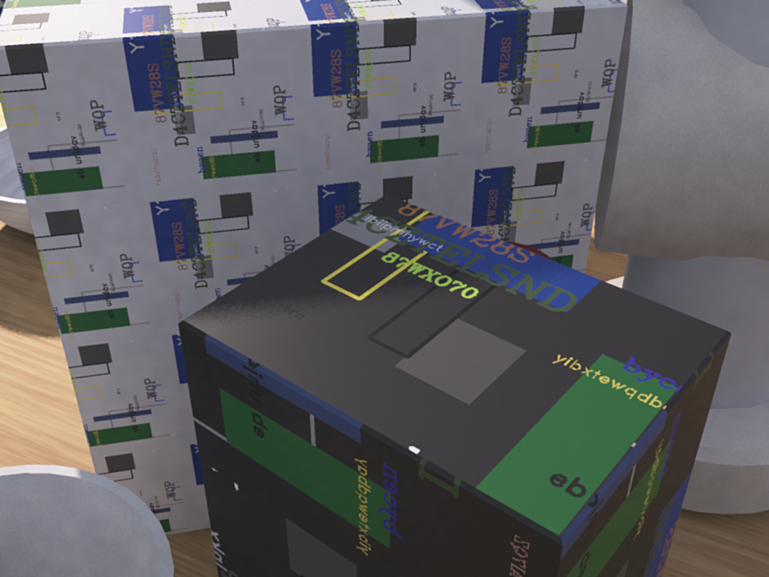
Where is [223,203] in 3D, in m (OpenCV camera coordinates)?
(-0.048, -0.026, 0.275)

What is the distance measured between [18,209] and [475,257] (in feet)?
1.138

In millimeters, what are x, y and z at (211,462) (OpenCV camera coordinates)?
(-40, 40, 213)

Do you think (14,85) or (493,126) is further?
(493,126)

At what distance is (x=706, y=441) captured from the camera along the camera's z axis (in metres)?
0.347

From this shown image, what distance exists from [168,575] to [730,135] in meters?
0.212

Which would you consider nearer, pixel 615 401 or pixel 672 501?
pixel 615 401

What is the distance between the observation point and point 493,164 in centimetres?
28.8

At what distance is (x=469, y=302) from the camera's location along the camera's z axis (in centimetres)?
19.8

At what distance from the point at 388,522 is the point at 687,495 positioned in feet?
0.714

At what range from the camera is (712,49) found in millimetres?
293

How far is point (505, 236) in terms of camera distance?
1.000 ft

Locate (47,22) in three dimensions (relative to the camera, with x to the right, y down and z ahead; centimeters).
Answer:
(-9.3, -7.3, 25.1)

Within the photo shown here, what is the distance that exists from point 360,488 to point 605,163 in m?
0.214

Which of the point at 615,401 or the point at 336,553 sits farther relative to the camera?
the point at 336,553

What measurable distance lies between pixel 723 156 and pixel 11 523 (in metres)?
0.241

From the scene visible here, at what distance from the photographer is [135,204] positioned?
0.884 feet

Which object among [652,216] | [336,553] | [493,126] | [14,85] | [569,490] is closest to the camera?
[569,490]

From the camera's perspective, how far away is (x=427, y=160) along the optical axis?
282 millimetres

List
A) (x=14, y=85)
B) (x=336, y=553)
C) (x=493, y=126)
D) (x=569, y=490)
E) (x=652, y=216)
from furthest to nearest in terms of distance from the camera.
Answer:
1. (x=652, y=216)
2. (x=493, y=126)
3. (x=14, y=85)
4. (x=336, y=553)
5. (x=569, y=490)

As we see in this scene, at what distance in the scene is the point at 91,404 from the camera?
0.308 metres

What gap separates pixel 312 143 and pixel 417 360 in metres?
0.109

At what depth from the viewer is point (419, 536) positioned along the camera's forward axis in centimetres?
17.1
